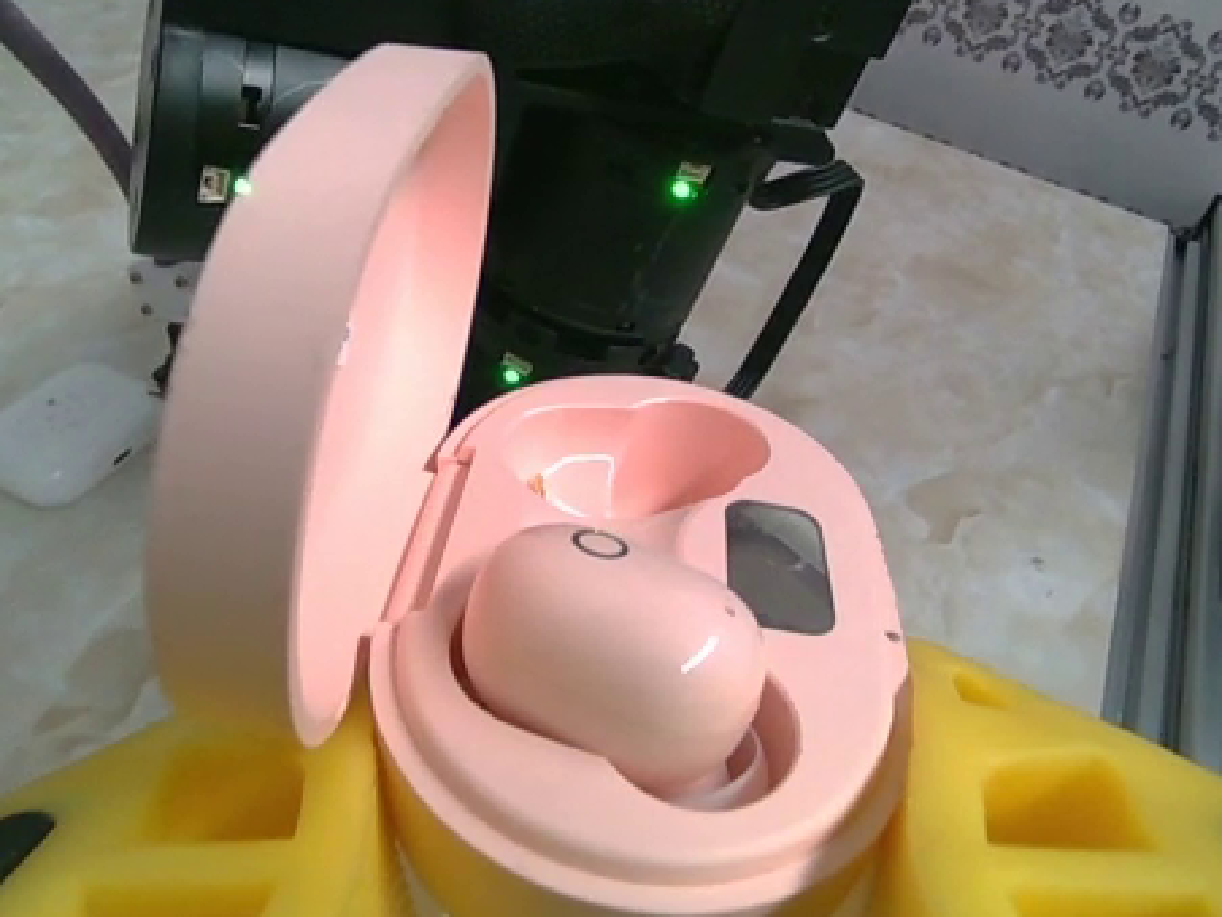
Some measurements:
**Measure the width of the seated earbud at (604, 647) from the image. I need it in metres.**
That'd be about 0.014 metres.

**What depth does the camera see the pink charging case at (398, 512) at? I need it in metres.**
That's 0.086 metres.

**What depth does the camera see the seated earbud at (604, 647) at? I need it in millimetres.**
The depth is 67 millimetres.

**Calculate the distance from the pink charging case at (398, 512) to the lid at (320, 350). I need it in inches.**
About 1.4 inches, straight-line.

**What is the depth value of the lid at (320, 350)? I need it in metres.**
Approximately 0.053 metres.

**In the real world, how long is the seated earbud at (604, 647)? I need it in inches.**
About 0.8 inches.

